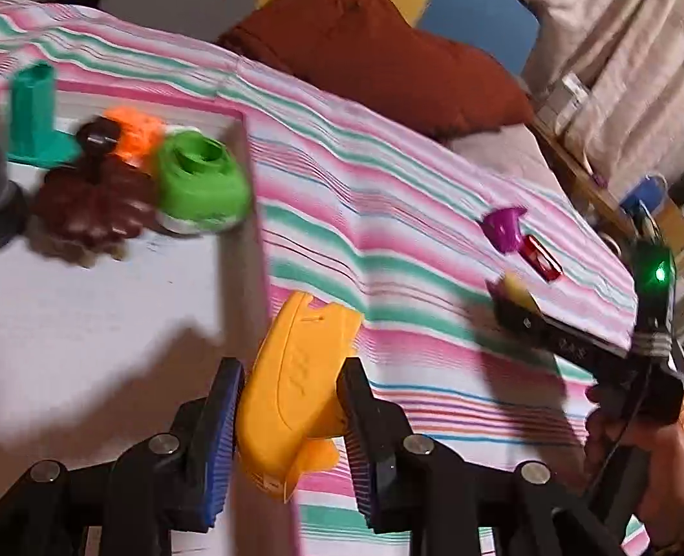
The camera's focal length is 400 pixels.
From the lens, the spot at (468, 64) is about 59.0 cm away.
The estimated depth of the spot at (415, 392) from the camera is 22.6 cm.
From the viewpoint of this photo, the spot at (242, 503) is 13.6 cm away.
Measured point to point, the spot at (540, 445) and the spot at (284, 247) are 23.5 cm apart.
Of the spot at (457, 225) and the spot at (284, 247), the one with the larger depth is the spot at (457, 225).
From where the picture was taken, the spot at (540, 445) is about 25.2 cm away.
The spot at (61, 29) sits 27.0 cm from the camera.
